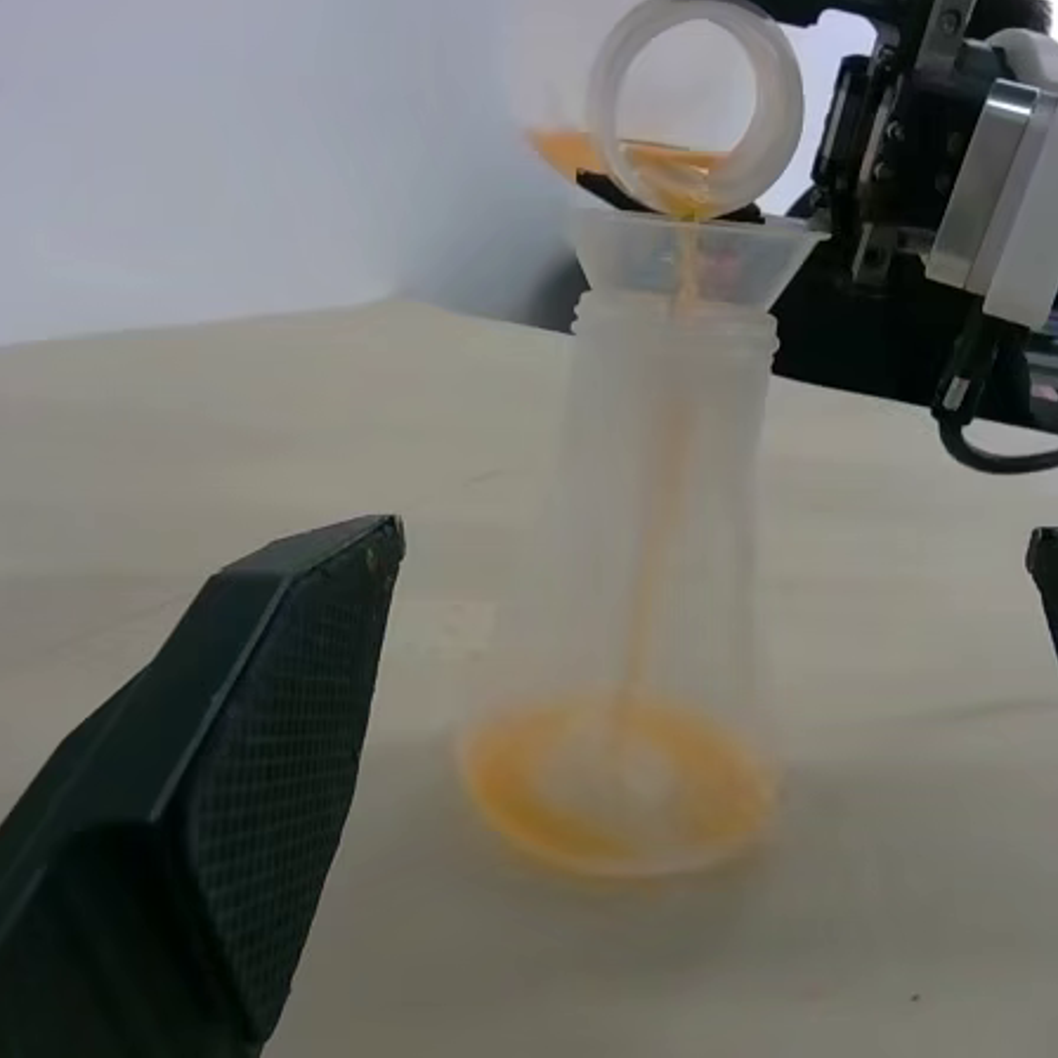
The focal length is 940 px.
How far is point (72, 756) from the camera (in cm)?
6.0
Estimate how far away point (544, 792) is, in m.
0.25
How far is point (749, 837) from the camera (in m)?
0.25
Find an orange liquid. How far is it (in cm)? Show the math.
Pixel: (622, 787)
Opposite edges: (469, 792), (772, 780)
Size in pixels = √((772 - 469)² + (792 - 780)²) = 303 px
Physical size ≈ 8.5 cm
Distance = focal length · physical size / size in pixels = 940 · 8.5 / 303 = 26.4 cm
